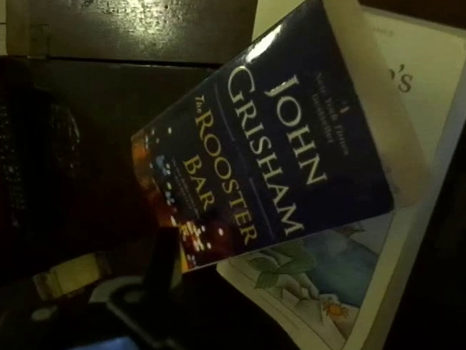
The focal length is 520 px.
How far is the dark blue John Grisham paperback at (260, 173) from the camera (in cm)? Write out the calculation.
Physical span: about 10.1 cm
Opposite edges: (221, 68), (286, 239)
Span in the image = sqrt((286 - 221)^2 + (239 - 68)^2) = 183 px
Distance = focal length * physical span / span in the image = 520 * 10.1 / 183 = 28.7 cm
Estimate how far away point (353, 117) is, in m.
0.23
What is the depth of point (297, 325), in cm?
32.6
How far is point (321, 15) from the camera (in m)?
0.23
